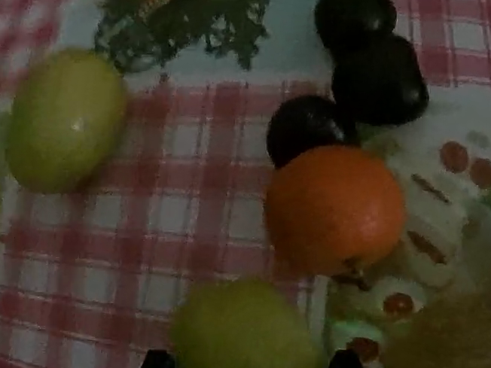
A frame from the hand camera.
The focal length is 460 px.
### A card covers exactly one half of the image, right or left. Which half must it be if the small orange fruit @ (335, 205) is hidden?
right

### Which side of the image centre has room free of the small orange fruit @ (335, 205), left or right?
left

